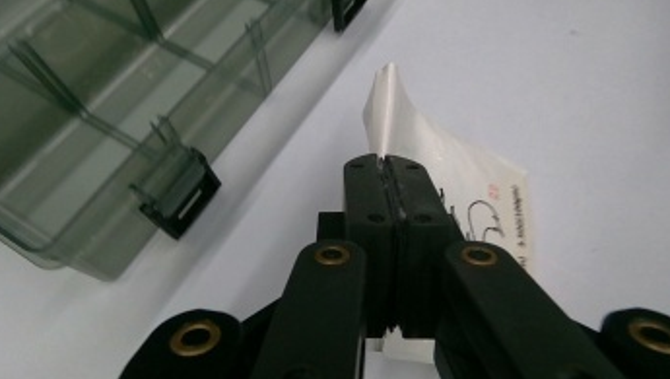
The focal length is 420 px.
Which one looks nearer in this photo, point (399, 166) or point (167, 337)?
point (167, 337)

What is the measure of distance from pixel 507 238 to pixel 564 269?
27mm

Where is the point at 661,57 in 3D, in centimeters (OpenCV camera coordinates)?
(16.0, -6.5, 19.8)

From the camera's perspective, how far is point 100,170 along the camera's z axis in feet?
0.56

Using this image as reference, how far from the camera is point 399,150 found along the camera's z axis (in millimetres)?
127

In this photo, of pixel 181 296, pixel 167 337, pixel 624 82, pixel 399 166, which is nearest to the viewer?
pixel 167 337

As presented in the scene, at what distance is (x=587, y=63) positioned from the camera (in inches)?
7.72

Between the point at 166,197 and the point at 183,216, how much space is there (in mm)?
16

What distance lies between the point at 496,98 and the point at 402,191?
11.6 centimetres

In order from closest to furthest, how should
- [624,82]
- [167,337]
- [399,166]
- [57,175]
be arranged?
[167,337] < [399,166] < [57,175] < [624,82]

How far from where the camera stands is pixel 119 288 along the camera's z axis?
0.488 ft

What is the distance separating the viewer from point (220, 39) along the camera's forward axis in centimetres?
19.9

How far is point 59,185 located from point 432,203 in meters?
0.15

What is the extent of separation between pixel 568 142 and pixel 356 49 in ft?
0.34

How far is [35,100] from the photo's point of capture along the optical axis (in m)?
0.16

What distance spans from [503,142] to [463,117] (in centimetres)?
2.0

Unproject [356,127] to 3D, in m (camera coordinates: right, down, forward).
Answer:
(0.009, -0.026, 0.179)

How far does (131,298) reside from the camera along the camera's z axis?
14.7 centimetres

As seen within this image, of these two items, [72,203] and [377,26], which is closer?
[72,203]

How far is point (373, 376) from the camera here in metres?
0.14

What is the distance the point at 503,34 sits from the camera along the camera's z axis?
0.20 m

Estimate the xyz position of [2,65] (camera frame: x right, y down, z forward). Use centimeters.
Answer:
(-11.1, -4.2, 14.6)

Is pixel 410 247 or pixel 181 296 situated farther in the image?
pixel 181 296
